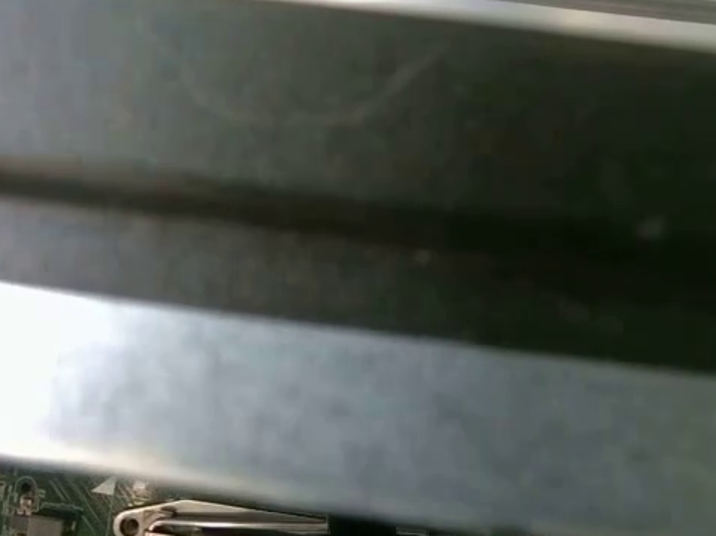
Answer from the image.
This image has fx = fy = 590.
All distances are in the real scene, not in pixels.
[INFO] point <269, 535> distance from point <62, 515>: 6 cm
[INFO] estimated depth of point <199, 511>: 16 cm
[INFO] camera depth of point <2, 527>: 16 cm
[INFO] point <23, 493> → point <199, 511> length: 5 cm
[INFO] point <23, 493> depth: 16 cm
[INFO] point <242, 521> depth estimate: 16 cm
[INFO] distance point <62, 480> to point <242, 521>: 5 cm
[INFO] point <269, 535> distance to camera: 16 cm
